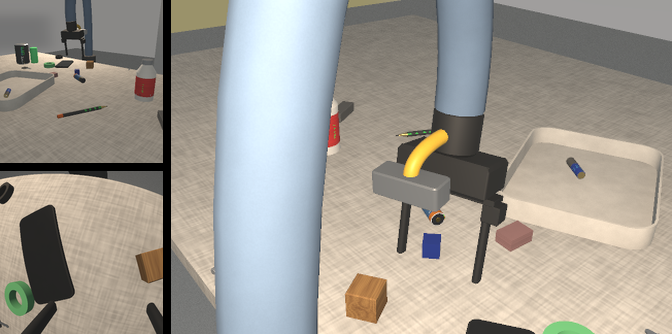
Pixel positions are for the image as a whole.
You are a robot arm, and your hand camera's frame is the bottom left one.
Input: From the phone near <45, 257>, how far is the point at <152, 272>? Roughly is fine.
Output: Straight-line distance, the phone near <45, 257> to the point at <152, 272>: 14 cm.
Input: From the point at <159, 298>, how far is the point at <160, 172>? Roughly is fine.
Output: Straight-line distance, the point at <159, 298> to the point at <160, 172>: 136 cm.
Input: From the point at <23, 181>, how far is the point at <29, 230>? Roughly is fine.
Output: Straight-line distance, the point at <23, 181> to the point at <29, 230>: 13 cm.
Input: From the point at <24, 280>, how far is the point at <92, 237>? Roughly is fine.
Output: Straight-line distance, the point at <24, 280> to the point at <92, 237>: 14 cm.
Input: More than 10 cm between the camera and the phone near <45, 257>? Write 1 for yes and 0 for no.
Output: 1
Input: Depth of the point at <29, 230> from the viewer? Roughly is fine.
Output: In this image, the depth of the point at <29, 230> is roughly 19 cm.
